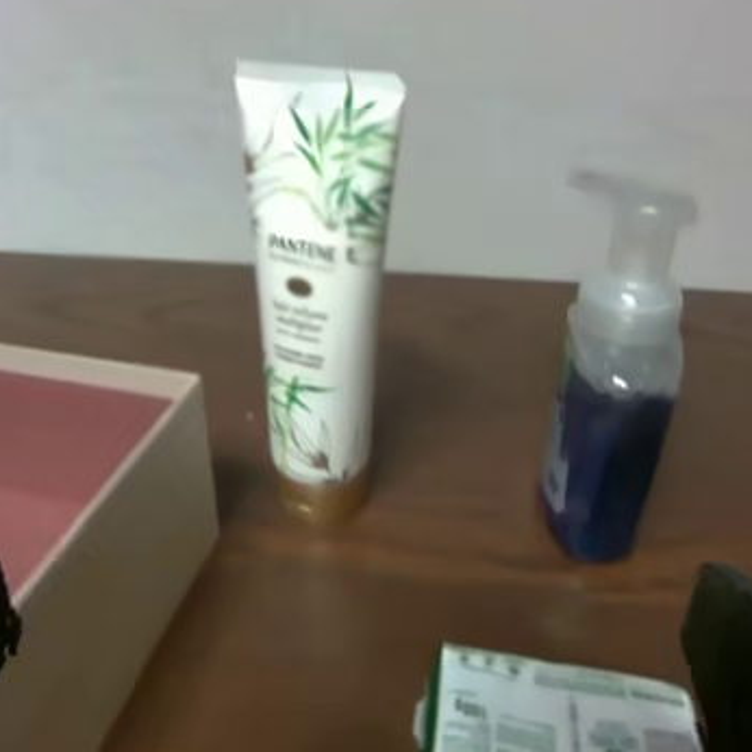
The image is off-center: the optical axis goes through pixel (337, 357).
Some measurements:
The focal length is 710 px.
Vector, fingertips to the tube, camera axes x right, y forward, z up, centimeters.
(-0.5, 17.5, 12.9)
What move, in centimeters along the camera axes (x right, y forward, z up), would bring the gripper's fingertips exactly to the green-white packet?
(5.7, 14.3, -8.3)
